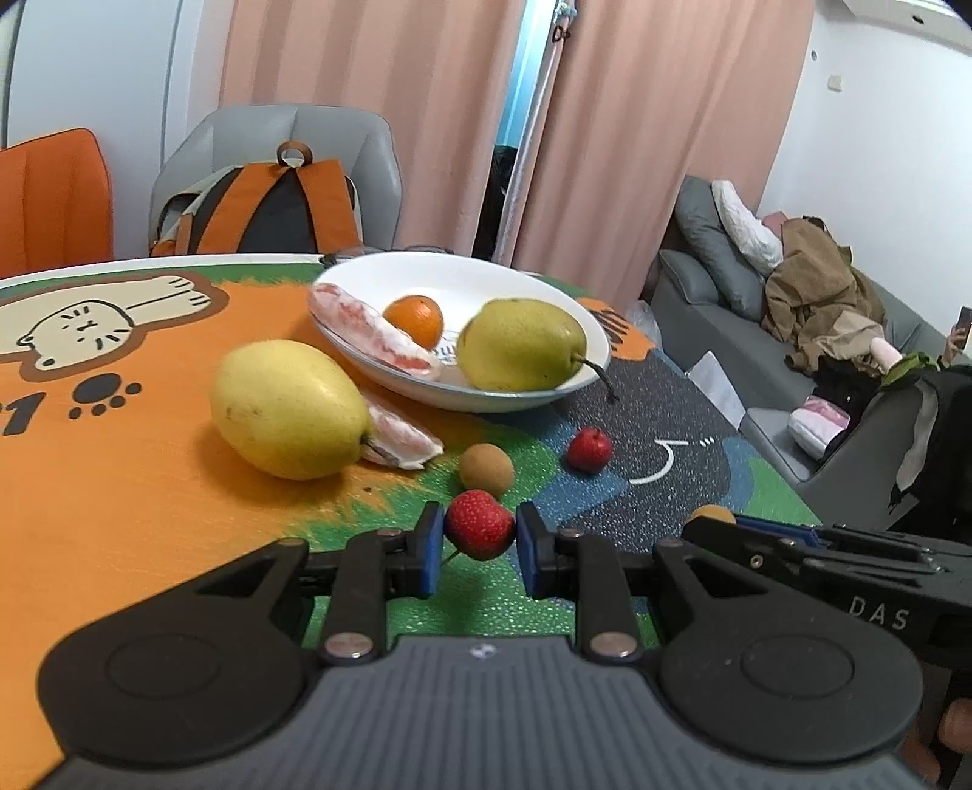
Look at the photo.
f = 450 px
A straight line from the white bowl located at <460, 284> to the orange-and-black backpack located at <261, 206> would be forty-four centimetres long.
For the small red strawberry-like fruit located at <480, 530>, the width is two centimetres.
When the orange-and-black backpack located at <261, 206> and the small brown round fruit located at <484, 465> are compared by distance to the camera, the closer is the small brown round fruit.
